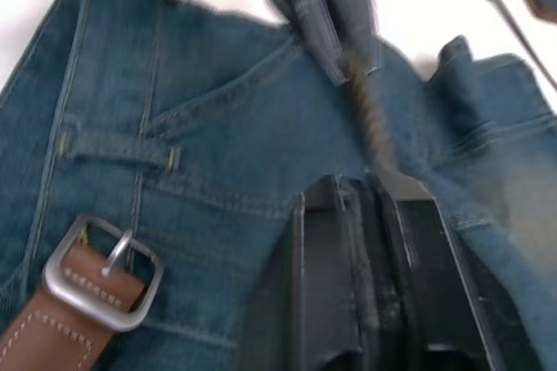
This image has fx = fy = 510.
width across the silver buckle at (63, 290): 3.9 centimetres.
